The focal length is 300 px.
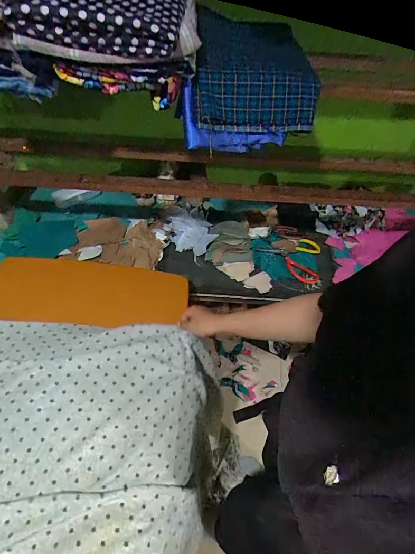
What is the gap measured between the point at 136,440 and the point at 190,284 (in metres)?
0.424

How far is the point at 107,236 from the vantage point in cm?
93.5

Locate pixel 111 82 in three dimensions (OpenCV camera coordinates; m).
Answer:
(-0.156, -0.314, 0.483)

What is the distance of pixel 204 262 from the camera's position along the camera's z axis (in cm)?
89.5

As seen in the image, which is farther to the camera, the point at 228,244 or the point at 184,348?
the point at 228,244

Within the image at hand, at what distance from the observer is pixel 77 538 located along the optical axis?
1.400 ft

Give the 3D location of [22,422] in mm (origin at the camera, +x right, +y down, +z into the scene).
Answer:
(-302, 238, 491)

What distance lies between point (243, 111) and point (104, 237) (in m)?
0.583

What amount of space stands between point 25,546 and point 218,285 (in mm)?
627

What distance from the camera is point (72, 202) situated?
1.007 meters

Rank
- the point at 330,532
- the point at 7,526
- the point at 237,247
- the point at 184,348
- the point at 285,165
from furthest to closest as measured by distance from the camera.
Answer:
the point at 285,165 > the point at 237,247 > the point at 184,348 > the point at 7,526 > the point at 330,532

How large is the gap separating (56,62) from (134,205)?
23.34 inches

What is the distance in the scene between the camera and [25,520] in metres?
0.425

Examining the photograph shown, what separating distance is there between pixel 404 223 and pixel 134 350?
872mm

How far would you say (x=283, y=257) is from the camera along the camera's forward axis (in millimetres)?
893

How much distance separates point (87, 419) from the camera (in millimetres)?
505

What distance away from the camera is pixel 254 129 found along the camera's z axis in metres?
0.540

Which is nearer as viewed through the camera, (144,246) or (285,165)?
(144,246)

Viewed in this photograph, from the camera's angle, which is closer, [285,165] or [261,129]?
[261,129]

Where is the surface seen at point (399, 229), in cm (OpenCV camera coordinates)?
(58.7, -14.6, 92.5)

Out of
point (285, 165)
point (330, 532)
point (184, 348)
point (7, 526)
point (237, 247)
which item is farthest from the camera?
point (285, 165)

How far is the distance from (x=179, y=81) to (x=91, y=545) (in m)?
0.704

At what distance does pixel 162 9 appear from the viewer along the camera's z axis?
1.379ft
